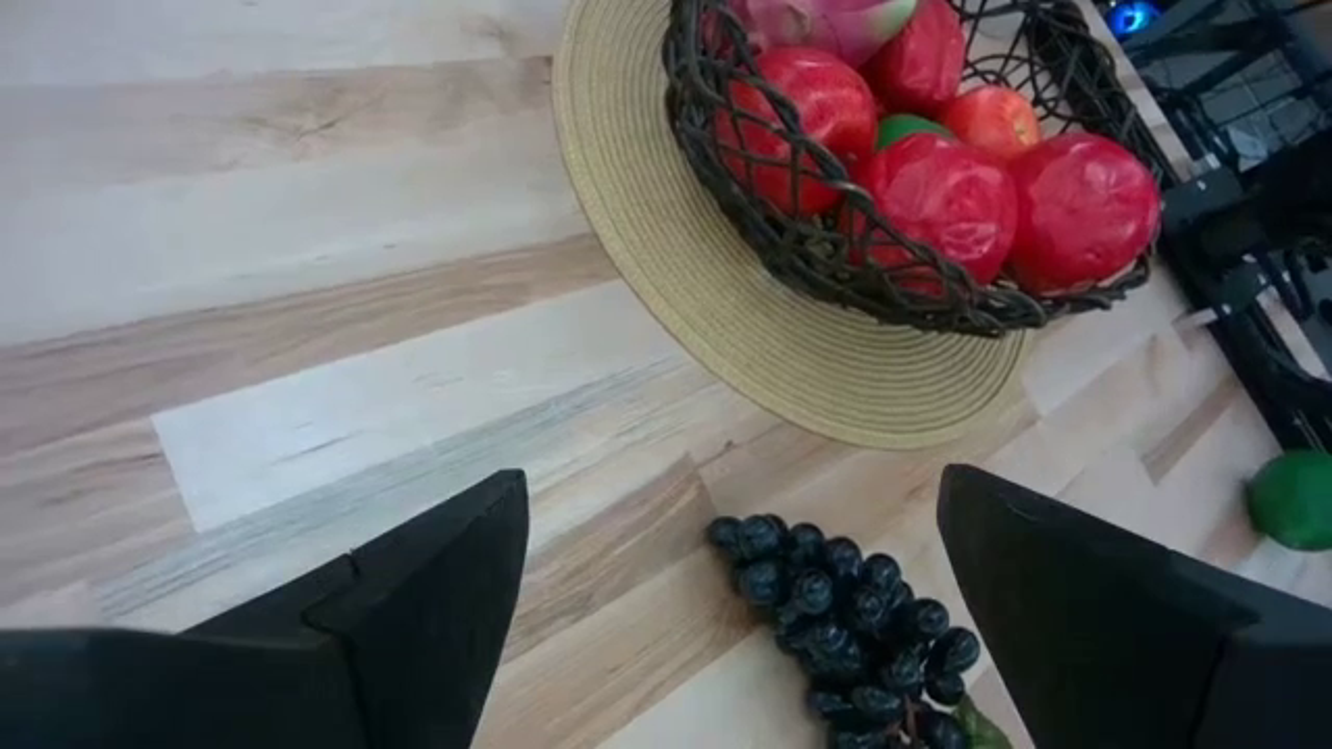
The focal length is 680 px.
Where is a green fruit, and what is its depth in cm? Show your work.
Pixel: (1293, 481)
Edge pixels: (1289, 454), (1289, 546)
Apparent span = 546 - 454 = 92 px
Real span ≈ 7.2 cm
Depth = focal length * real span / apparent span = 680 * 7.2 / 92 = 53.2 cm
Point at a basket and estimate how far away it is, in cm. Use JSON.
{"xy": [1047, 61], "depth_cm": 64.5}
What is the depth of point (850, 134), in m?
0.32
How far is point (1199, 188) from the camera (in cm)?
63.3
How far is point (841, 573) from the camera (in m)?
0.28
